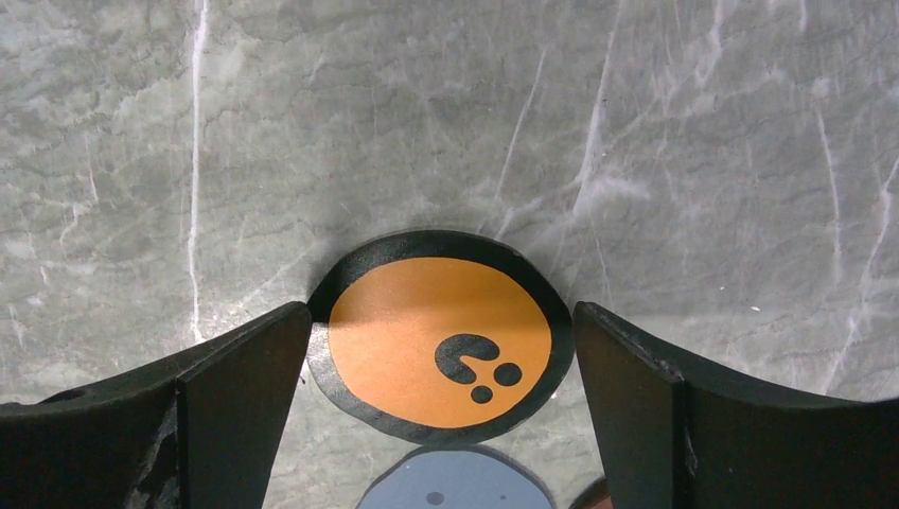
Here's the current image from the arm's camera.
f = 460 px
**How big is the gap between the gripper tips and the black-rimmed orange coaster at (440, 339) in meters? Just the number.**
0.014

